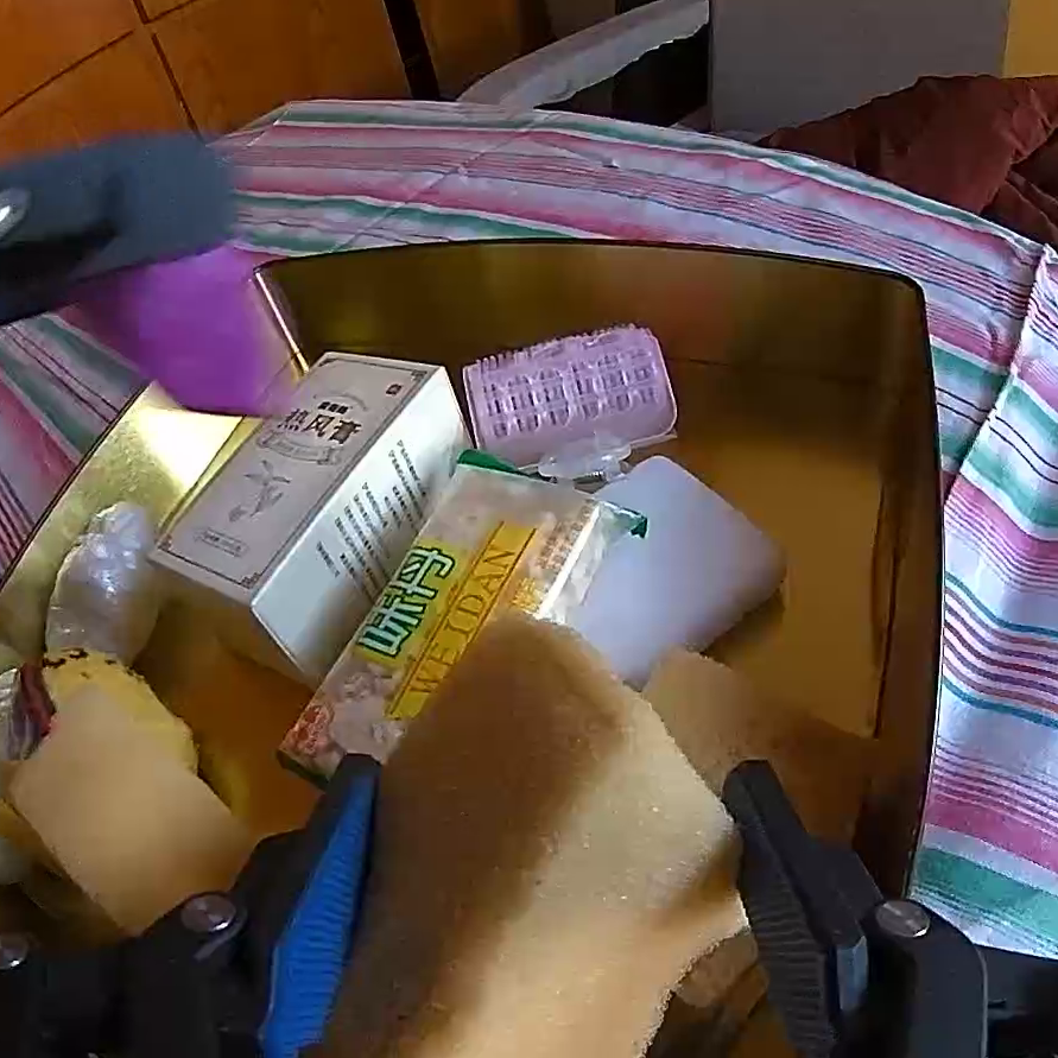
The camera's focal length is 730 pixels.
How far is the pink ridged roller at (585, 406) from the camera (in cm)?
22.7
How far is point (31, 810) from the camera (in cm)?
11.7
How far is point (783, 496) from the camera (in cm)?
22.3
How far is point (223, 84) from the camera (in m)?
0.737
